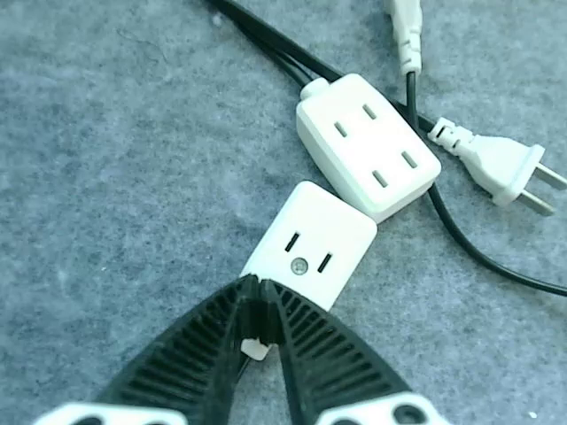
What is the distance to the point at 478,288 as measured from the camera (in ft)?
0.46

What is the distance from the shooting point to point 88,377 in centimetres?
12.5

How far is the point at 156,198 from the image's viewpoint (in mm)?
138

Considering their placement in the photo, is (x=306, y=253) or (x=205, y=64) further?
(x=205, y=64)

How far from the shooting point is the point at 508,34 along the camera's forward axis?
0.542 ft

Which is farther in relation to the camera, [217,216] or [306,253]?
[217,216]

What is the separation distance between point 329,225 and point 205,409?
0.195ft

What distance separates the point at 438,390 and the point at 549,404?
1.54 inches

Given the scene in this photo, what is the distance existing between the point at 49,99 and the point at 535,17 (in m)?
0.20

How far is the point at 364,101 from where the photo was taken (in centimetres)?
13.3

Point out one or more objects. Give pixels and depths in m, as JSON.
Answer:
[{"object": "single-socket block", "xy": [310, 243], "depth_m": 0.116}, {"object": "twin-socket block", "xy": [368, 142], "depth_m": 0.128}, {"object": "loose two-prong plug", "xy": [496, 167], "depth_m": 0.141}]

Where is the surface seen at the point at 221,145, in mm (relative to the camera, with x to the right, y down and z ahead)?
(-26, -24, 144)

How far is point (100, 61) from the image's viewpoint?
0.15m

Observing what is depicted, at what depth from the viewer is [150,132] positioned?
5.64 inches

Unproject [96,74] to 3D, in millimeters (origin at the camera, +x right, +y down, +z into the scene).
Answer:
(-72, -50, 146)

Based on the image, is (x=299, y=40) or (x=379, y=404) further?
(x=299, y=40)

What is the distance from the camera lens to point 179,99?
0.15 m

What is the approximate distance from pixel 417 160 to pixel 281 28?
0.08m
